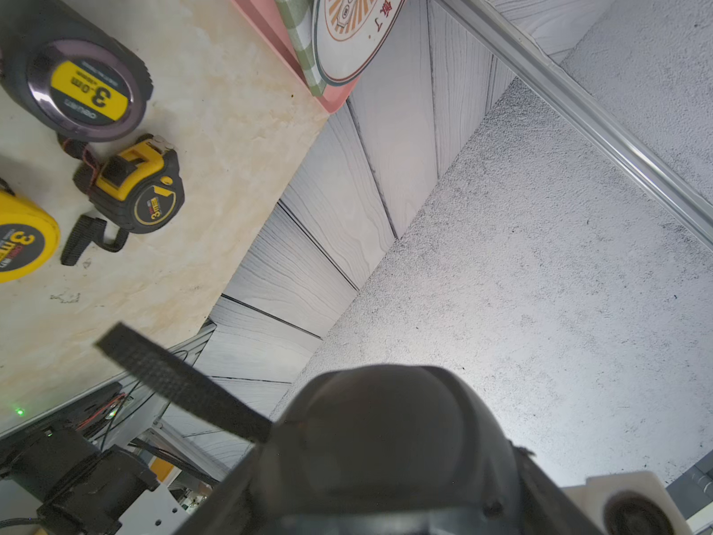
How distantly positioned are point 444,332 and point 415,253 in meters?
0.156

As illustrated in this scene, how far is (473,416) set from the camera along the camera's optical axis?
2.79 inches

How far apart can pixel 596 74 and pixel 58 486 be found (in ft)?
2.780

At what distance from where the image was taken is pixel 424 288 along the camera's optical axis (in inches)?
22.70

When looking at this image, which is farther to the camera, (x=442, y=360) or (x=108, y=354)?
(x=442, y=360)

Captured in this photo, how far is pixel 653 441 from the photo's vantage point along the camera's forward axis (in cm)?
50.8

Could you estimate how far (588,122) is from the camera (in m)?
0.459

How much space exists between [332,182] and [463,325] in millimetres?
357

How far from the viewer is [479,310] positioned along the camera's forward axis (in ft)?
1.833

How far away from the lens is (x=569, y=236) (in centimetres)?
51.3

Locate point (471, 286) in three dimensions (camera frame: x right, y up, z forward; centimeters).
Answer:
(22.3, -3.5, 55.8)

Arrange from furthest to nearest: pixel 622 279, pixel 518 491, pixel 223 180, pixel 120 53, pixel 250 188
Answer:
1. pixel 622 279
2. pixel 250 188
3. pixel 223 180
4. pixel 120 53
5. pixel 518 491

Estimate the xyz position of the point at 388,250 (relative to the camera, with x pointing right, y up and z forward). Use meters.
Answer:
(0.066, 0.027, 0.579)

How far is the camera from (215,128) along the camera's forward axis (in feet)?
1.069

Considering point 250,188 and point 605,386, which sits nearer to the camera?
point 250,188

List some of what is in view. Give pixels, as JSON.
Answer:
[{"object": "dark rounded bulk", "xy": [384, 441]}]

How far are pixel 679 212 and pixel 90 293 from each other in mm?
818

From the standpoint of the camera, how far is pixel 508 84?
0.497 metres
